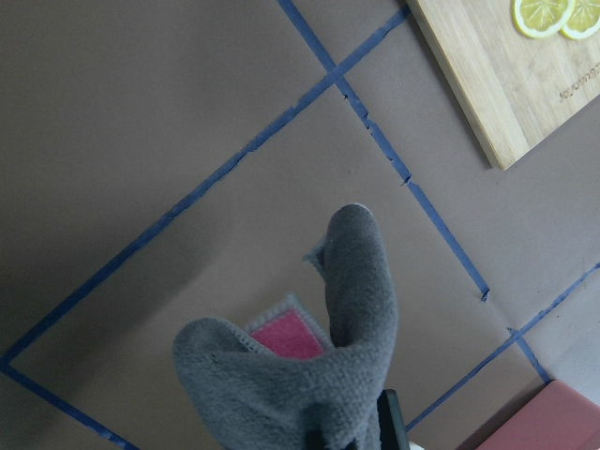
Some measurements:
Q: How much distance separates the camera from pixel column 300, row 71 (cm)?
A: approx. 37.3 cm
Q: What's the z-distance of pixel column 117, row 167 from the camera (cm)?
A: approx. 36.1 cm
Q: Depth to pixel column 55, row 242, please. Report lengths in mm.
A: approx. 367 mm
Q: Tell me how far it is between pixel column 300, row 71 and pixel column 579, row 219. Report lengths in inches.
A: approx. 14.7 in
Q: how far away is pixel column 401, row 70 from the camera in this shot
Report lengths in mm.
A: approx. 395 mm
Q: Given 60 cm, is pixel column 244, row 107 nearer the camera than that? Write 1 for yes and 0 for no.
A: 1
